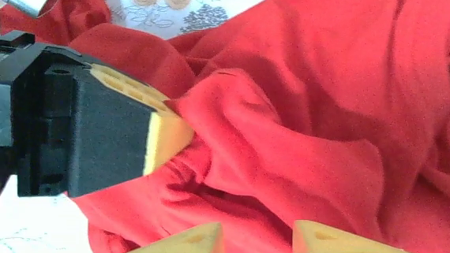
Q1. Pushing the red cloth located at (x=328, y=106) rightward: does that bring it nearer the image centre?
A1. no

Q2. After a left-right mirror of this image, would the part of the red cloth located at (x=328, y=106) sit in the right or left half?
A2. left

